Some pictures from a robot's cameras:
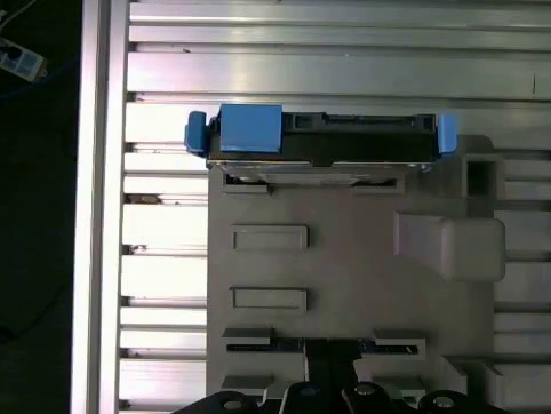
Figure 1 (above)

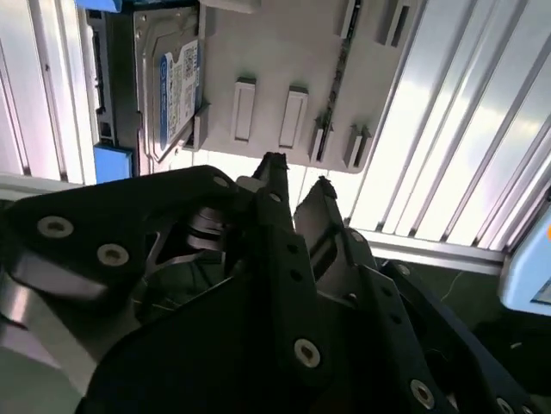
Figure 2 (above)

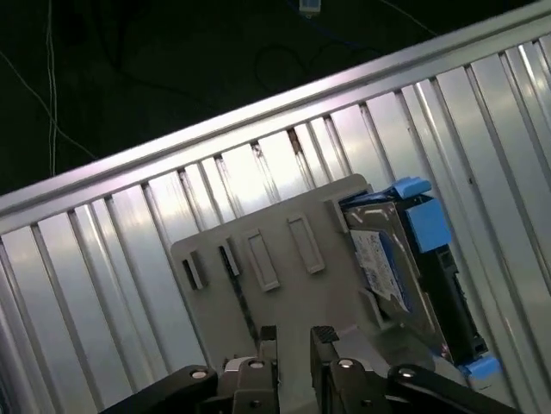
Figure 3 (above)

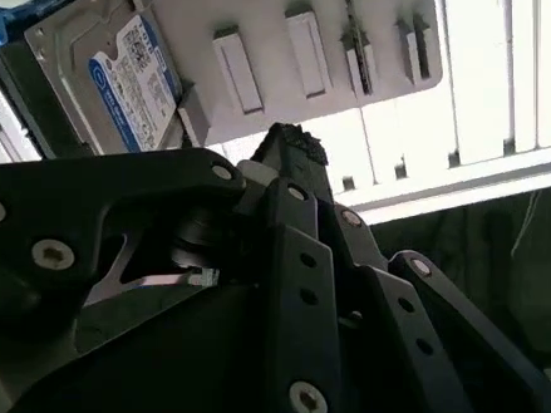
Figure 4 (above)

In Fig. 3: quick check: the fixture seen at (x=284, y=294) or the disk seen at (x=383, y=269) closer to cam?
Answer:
The disk
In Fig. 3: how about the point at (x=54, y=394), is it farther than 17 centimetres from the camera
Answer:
Yep
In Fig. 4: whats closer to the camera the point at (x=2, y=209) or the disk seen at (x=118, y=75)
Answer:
The point at (x=2, y=209)
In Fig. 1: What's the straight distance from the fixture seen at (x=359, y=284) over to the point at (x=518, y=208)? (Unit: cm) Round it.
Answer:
14 centimetres
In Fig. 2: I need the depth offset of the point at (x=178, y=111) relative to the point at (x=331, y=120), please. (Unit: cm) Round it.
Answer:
-6 centimetres
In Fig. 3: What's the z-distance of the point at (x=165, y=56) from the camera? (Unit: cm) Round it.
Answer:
118 centimetres
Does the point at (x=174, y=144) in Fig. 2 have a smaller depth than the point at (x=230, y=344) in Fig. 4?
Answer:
Nope
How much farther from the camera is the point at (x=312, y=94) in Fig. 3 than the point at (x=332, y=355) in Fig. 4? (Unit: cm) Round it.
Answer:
28 centimetres
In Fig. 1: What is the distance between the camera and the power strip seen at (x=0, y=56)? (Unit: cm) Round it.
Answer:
118 centimetres
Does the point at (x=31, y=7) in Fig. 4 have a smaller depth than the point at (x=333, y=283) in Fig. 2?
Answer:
Nope
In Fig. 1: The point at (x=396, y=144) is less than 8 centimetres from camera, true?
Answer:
Nope
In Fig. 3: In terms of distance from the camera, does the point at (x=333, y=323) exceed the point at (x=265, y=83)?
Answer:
Nope
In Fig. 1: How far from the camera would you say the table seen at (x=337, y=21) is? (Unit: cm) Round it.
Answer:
35 centimetres
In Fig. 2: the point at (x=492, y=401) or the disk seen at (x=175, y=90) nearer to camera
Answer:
The point at (x=492, y=401)
